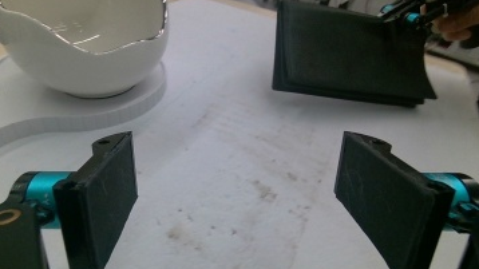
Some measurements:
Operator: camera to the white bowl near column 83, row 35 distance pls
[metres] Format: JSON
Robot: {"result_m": 0.290}
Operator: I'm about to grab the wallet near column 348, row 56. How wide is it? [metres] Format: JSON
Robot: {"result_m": 0.106}
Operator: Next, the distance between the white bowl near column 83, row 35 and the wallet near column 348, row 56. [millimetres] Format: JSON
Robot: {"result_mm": 284}
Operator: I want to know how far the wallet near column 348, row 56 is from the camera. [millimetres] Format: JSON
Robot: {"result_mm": 323}
